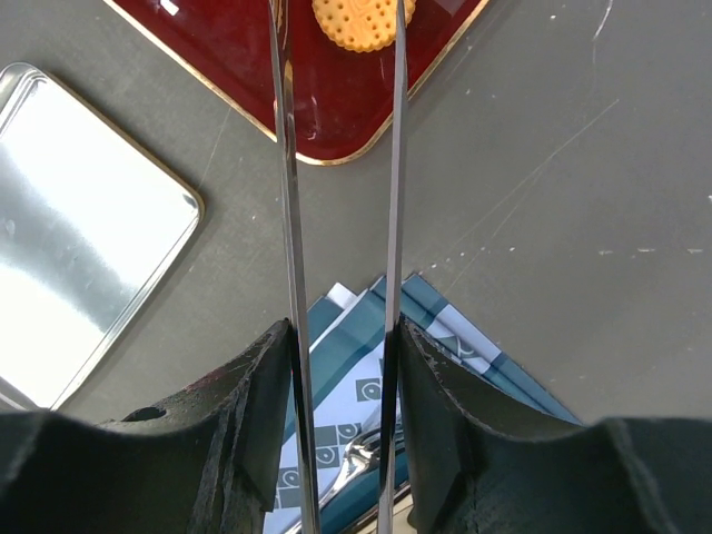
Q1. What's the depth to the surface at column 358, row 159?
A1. Looks like 23.3 centimetres.

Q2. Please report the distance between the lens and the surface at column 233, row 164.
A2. Maybe 23.5 centimetres.

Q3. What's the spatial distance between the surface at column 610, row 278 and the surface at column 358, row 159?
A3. 15.7 centimetres or so.

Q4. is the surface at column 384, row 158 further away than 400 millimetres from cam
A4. no

